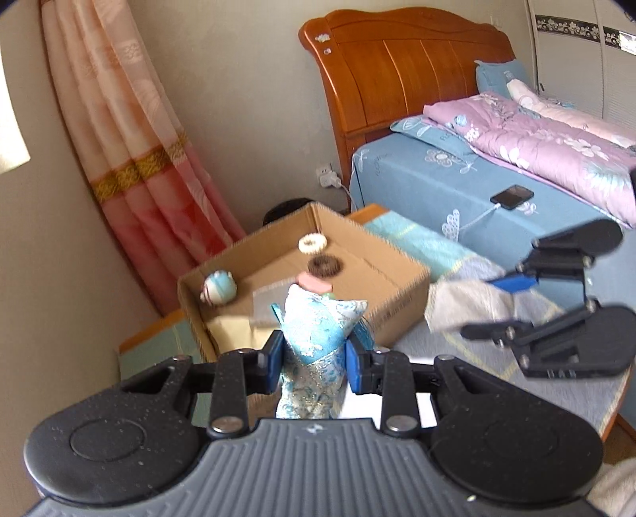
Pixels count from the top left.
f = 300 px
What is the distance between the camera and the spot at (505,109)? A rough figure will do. Around 93 centimeters.
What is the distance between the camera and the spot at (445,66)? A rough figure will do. Around 119 centimeters.
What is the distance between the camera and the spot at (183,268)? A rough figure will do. Around 80 centimeters.
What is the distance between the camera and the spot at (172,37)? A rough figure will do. Around 76 centimeters.
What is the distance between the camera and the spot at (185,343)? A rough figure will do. Around 40 centimeters.
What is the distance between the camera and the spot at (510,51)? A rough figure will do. Around 136 centimeters.
